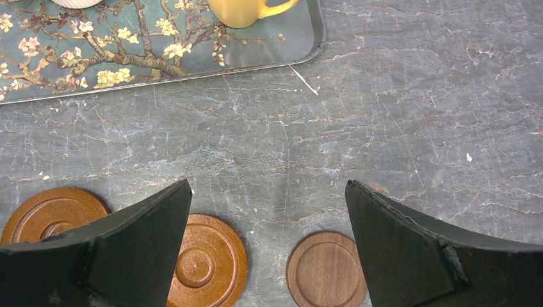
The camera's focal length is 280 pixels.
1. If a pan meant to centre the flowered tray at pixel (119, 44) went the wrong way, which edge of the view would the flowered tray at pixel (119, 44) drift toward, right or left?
left
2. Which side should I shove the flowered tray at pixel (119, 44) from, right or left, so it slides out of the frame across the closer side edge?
right
